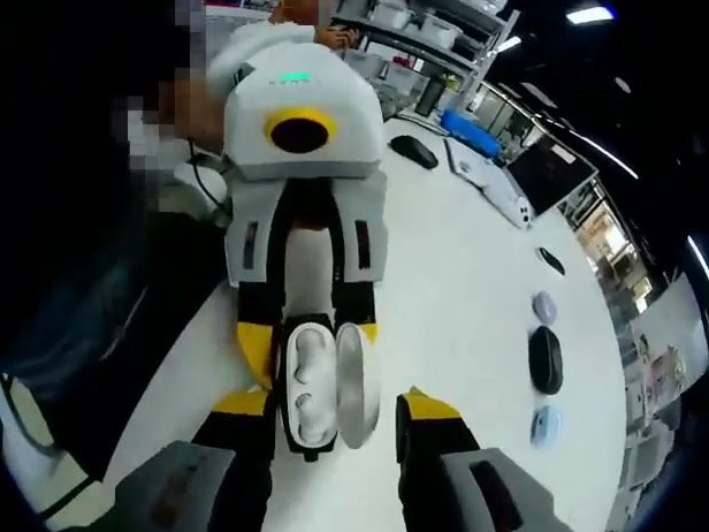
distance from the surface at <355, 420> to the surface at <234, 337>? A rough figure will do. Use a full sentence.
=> distance from the surface at <355, 420> to the surface at <234, 337> is roughly 0.10 m
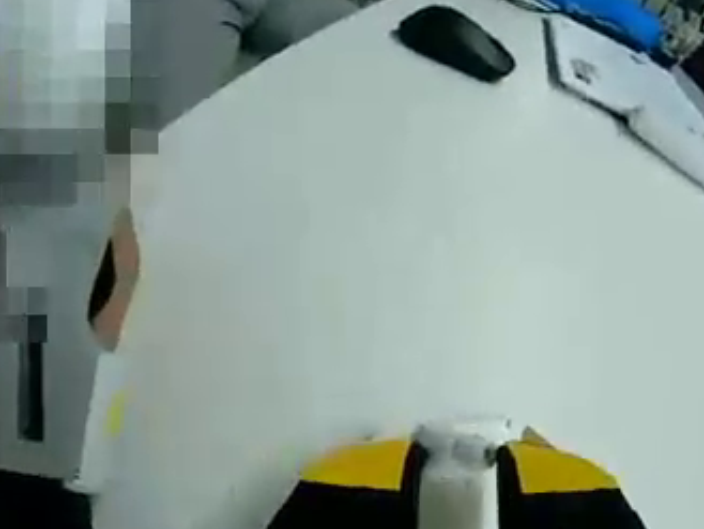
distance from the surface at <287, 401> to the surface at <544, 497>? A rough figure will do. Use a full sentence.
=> distance from the surface at <287, 401> to the surface at <544, 497> is roughly 0.08 m
